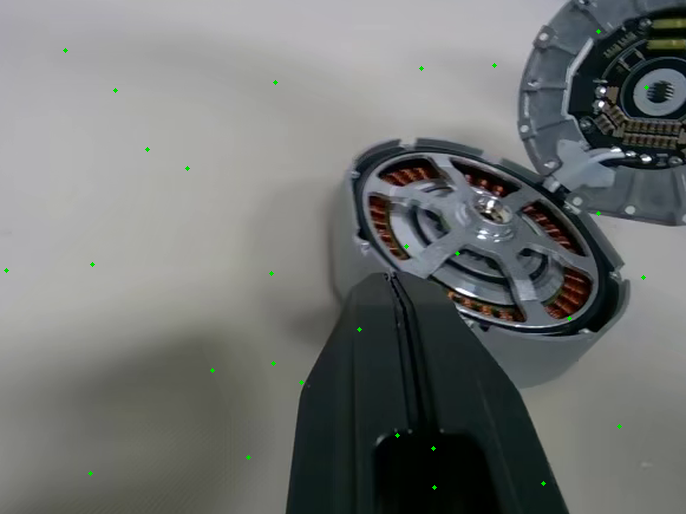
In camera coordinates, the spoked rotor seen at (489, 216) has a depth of 16.3 centimetres.
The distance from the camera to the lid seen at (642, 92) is 15.1 centimetres.
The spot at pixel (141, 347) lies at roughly 12.4 centimetres from the camera.
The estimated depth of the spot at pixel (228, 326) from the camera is 13.5 centimetres.
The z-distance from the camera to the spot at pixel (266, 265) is 15.8 centimetres.
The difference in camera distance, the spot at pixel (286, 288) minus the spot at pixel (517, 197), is -2.3 centimetres.
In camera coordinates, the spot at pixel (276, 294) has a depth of 15.0 centimetres.
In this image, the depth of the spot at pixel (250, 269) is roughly 15.4 centimetres.
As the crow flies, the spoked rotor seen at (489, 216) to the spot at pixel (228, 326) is 9.6 centimetres.
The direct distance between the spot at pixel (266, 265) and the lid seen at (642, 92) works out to 14.0 centimetres.
